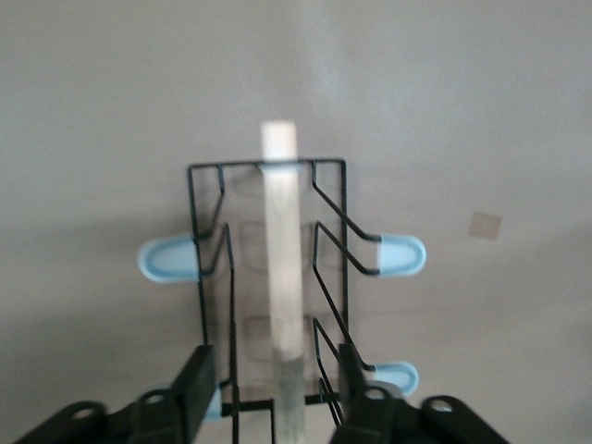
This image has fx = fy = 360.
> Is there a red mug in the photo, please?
No, there isn't
> Does the point at 309,30 lie beyond 130 mm of the camera? Answer yes or no.
yes
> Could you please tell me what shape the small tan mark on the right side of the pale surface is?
Roughly square
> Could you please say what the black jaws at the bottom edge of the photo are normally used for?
They are normally used for gripping and holding objects.
> How far do you reckon the wooden rod handle near 282,260 is from the point at 67,176?
215 mm
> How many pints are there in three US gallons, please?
24 pints
> Depth ordering question: the wooden rod handle near 282,260 in front of the point at 67,176 relative to the camera? Answer yes or no.
yes
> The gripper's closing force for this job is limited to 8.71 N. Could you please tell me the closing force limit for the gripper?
The closing force limit is 8.71 N.
